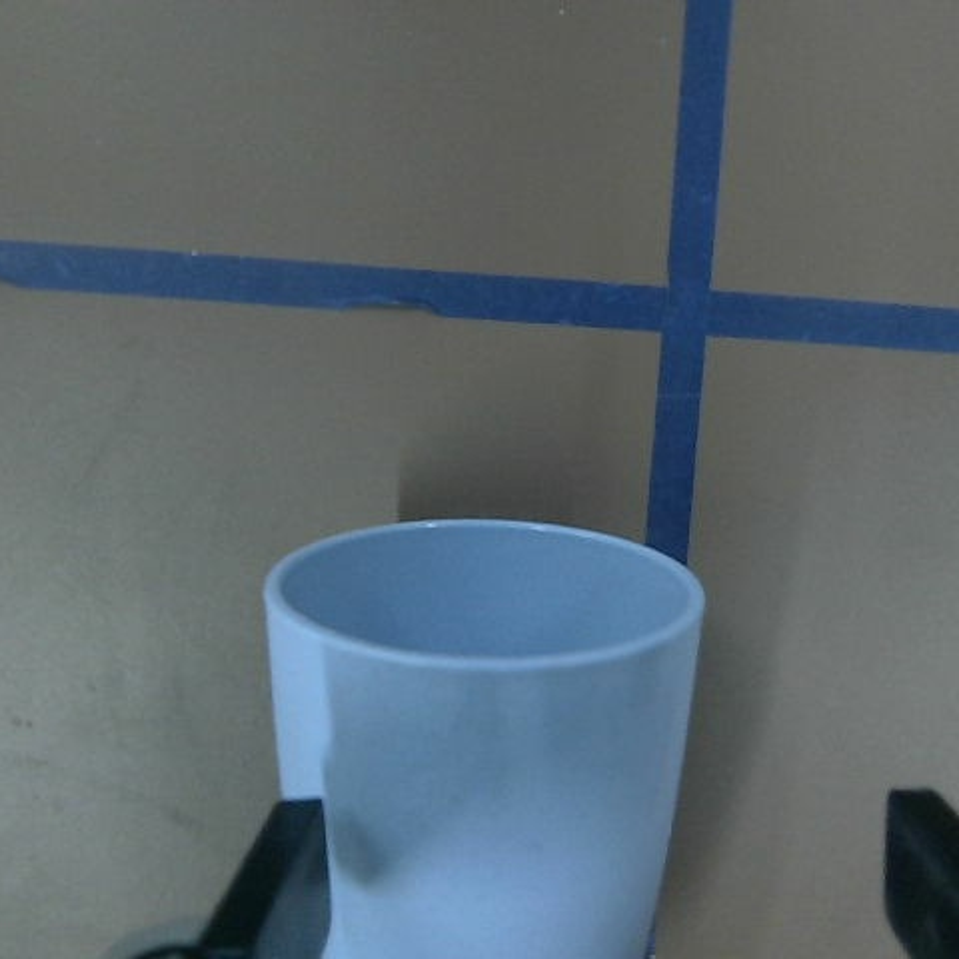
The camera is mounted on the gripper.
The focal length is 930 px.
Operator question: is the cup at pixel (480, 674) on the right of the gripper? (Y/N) N
